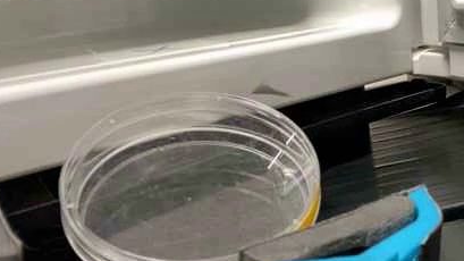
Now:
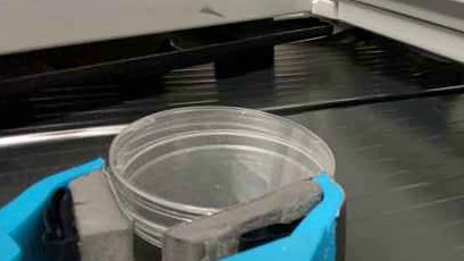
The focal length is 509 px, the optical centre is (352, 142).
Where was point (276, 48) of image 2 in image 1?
[371, 126]
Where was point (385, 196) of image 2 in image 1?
out of view
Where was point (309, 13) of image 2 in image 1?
[410, 74]
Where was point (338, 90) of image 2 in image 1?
[462, 182]
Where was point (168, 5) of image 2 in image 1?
[206, 89]
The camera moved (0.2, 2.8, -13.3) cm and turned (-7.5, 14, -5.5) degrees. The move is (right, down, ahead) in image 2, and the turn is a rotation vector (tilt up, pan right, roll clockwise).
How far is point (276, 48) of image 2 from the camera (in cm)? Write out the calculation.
Match in image 1: (371, 126)
Lens distortion: small
Corrected for the turn = (371, 126) rotated by (7.5, -14, 5.5) degrees = (249, 53)
Shift in x = 249 - 276 = -27 px
Pixels from centre = 249 - 352 = -103 px
Depth = (focal length * move right - pixels from centre * move ahead) / shift = (509 * 0.2 - (-103) * (-13.3)) / (-27) = (101.8 - 1369.9) / (-27) = -1268.1 / (-27) = 47.0 cm
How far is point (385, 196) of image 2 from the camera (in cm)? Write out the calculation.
Match in image 1: out of view, so can't triangulate
Estimated depth ~ 25.0 cm
